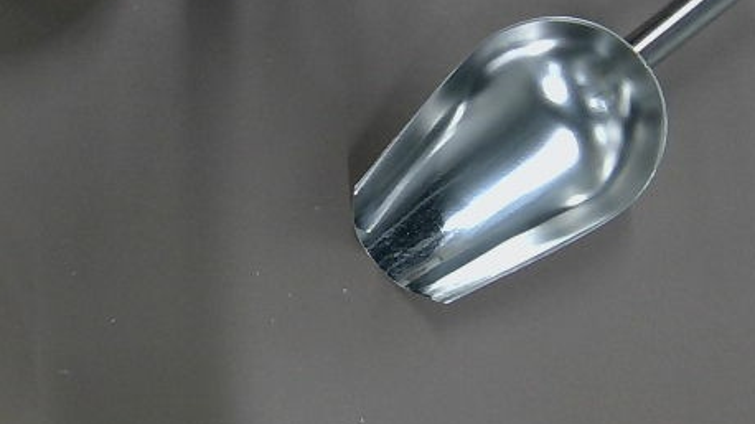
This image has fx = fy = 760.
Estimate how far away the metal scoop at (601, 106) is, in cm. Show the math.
Real span ~ 8.6 cm
Edge pixels: (557, 17), (643, 190)
Span in pixels = sqrt((643 - 557)**2 + (190 - 17)**2) = 193 px
Depth = focal length * real span / span in pixels = 760 * 8.6 / 193 = 33.9 cm
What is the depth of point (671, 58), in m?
0.379
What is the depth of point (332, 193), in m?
0.377
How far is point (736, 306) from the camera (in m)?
0.371
